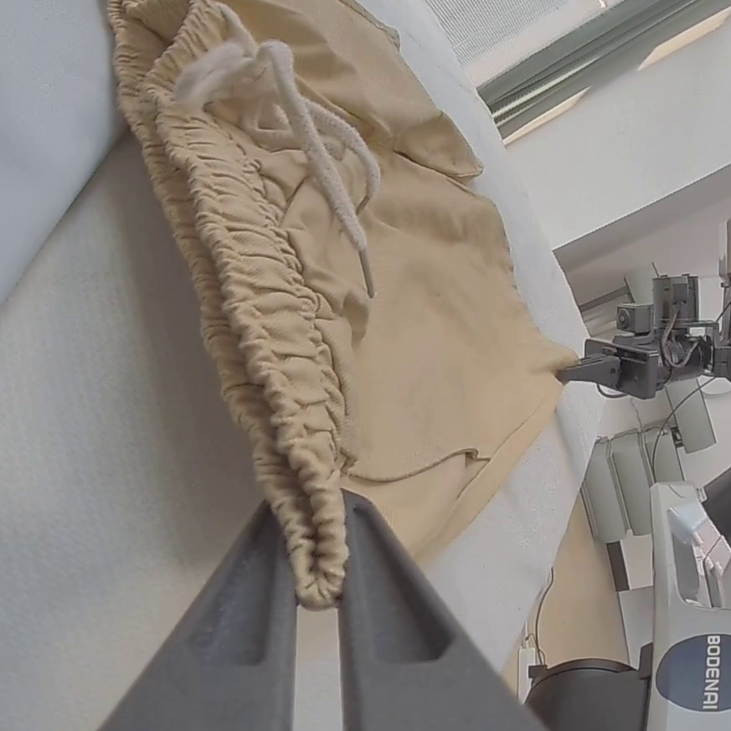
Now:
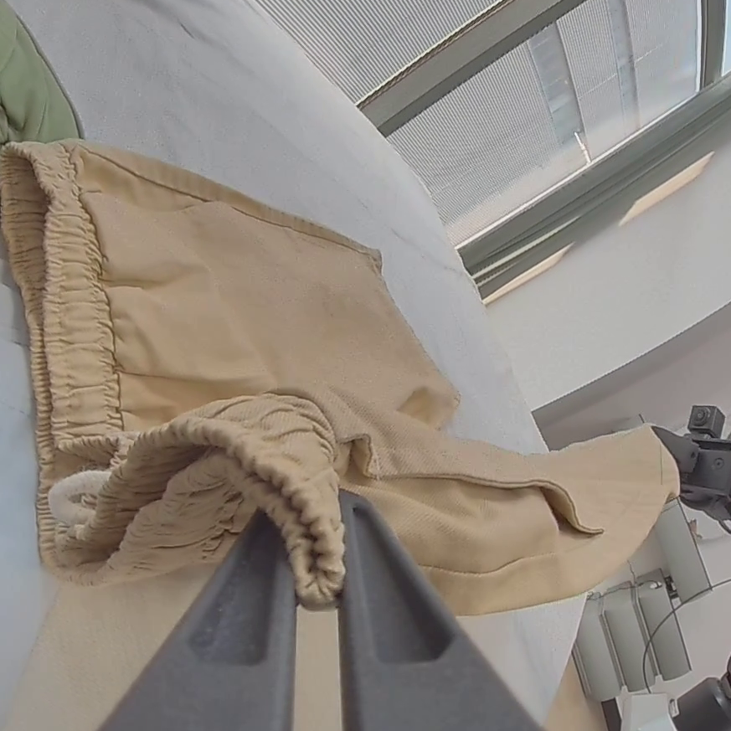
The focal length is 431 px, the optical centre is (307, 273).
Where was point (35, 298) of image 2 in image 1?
out of view
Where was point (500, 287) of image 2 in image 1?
[516, 129]
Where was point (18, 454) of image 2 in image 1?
[83, 16]
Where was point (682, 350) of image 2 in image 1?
[697, 206]
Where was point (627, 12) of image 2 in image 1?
out of view
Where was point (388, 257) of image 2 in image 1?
[404, 42]
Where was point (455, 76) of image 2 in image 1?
out of view
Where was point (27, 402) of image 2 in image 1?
out of view
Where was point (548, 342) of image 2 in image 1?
[564, 186]
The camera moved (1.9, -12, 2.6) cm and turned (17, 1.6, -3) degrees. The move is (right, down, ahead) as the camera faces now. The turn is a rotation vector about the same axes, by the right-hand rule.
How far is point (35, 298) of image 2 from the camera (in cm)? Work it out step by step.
Match in image 1: out of view, so can't triangulate
Depth by eye ~ 15.8 cm
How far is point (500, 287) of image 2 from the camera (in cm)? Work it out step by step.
Match in image 1: (516, 129)
Lens distortion: too large to triangulate
Depth by eye ~ 213.0 cm
